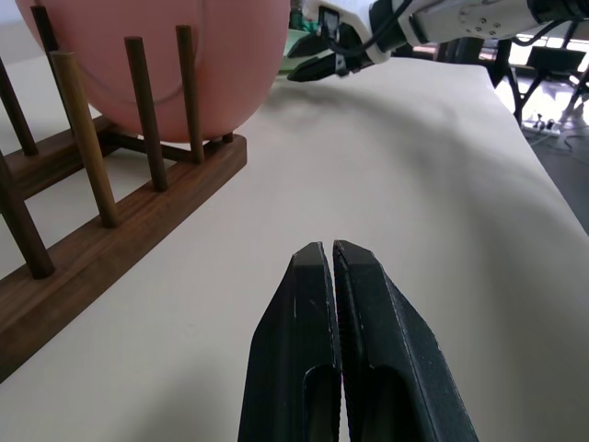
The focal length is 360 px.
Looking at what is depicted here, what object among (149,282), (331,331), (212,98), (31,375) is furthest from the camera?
(212,98)

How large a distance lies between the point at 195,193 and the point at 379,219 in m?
0.121

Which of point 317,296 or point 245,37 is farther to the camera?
point 245,37

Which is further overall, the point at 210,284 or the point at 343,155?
the point at 343,155

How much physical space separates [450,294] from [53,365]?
183mm

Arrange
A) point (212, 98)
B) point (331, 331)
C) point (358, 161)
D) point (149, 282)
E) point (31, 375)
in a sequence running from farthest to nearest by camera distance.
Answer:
1. point (358, 161)
2. point (212, 98)
3. point (149, 282)
4. point (31, 375)
5. point (331, 331)

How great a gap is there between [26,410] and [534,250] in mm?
265

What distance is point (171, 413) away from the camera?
0.425ft

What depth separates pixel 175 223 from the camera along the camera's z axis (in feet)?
0.729

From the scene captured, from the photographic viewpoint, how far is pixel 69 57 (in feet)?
0.476

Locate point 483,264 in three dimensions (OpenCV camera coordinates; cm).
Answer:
(10.9, 2.5, 20.6)

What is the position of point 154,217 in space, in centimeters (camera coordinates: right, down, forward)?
(-8.0, -0.2, 20.8)

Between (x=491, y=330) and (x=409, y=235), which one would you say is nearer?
(x=491, y=330)

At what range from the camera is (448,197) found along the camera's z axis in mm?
263

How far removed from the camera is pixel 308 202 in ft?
0.810

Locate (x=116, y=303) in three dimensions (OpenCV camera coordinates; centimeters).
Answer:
(-8.2, 3.8, 16.8)

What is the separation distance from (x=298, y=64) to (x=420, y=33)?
0.502 ft

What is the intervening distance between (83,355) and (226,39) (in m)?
0.177

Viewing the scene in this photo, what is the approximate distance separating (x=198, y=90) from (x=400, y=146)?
0.188 m

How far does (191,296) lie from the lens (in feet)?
0.577

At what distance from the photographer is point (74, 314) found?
0.539 ft

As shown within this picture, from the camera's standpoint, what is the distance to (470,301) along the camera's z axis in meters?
0.183

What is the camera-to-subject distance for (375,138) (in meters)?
0.342
